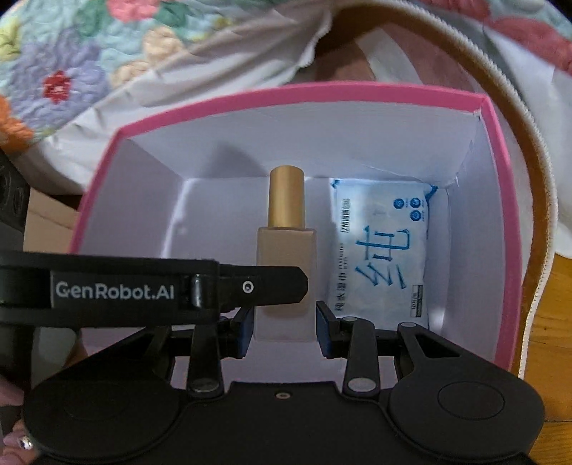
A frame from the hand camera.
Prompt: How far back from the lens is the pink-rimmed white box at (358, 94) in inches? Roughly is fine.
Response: 5 in.

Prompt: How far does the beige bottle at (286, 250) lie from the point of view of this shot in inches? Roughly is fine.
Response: 5 in.

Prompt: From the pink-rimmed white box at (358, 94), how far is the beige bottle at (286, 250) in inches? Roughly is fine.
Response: 4 in.

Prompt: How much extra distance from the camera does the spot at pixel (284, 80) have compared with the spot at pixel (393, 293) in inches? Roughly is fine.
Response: 2 in.

